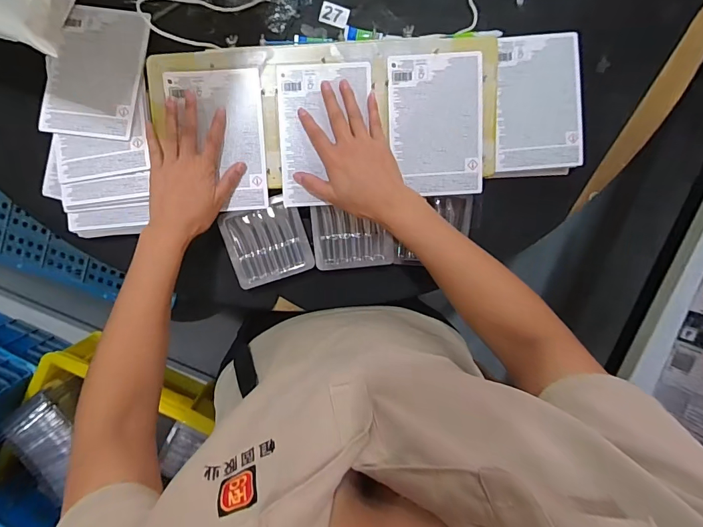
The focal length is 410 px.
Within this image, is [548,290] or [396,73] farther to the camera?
[548,290]

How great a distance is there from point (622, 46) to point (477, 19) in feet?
0.625

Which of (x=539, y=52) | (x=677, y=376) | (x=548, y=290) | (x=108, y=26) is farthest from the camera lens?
(x=548, y=290)

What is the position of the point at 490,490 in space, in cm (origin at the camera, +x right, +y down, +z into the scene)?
(6.8, 11.4, 21.3)

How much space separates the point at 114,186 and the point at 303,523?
1.450ft

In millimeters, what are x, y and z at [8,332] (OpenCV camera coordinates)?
(-607, 122, 651)

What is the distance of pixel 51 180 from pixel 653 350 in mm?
883

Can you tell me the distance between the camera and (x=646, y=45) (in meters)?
0.573

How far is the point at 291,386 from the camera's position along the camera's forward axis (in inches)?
13.40

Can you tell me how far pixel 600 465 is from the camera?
242mm

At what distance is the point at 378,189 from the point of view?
463mm

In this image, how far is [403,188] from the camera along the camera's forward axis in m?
0.468

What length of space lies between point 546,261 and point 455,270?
109.6cm

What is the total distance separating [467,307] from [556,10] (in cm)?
41.2

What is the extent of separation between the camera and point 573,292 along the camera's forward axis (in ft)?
4.653

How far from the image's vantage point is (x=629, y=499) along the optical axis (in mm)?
225

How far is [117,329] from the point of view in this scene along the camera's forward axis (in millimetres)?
384

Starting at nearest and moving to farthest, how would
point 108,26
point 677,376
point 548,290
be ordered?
1. point 108,26
2. point 677,376
3. point 548,290

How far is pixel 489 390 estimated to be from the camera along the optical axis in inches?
11.72

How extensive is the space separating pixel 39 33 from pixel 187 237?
0.236 metres

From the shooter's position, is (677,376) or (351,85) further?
(677,376)

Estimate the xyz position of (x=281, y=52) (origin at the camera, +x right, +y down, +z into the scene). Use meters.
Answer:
(-0.087, -0.256, 0.485)

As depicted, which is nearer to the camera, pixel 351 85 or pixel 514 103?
pixel 351 85
